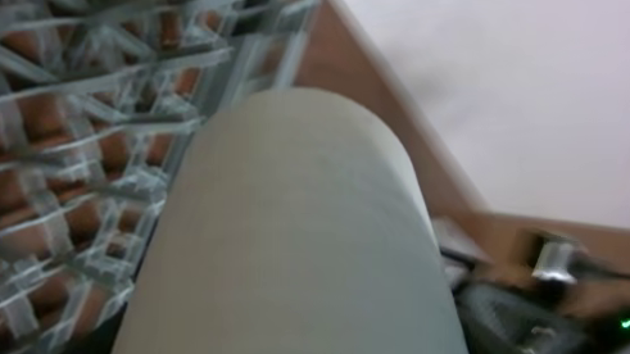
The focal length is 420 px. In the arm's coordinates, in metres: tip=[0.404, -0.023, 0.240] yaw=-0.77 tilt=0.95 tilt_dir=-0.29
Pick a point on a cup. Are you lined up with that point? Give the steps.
Cup: pixel (290, 244)
Spot straight below the gripper: (289, 327)
Error right in the picture: about -0.015 m
Error up in the picture: about 0.023 m
Picture right, in the arm's axes = (cos(yaw), sin(yaw)) = (cos(-0.77), sin(-0.77)) = (0.718, -0.696)
Picture up, in the arm's axes = (-sin(yaw), cos(yaw)) = (0.696, 0.718)
Move = error right * picture right + error up * picture up = -0.015 * (0.718, -0.696) + 0.023 * (0.696, 0.718) = (0.005, 0.027) m
Target = tip + move = (0.404, -0.023) + (0.005, 0.027) = (0.409, 0.004) m
Distance to move = sqrt(0.005^2 + 0.027^2) = 0.027 m
Lined up (within 0.02 m)? 0.027 >= 0.02, so no
